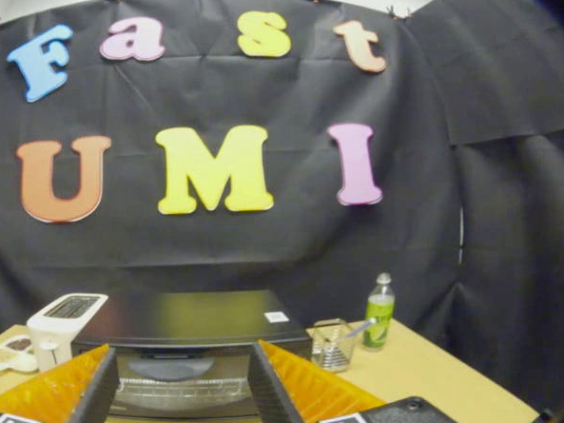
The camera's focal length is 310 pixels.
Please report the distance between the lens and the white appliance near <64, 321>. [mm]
391 mm
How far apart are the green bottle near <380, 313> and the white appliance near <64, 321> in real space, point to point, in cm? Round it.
62 cm
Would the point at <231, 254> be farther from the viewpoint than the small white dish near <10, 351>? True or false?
true
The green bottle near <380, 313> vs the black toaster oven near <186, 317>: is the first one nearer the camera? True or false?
false
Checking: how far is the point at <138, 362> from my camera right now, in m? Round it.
0.31 m
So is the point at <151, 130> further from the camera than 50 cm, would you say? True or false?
true
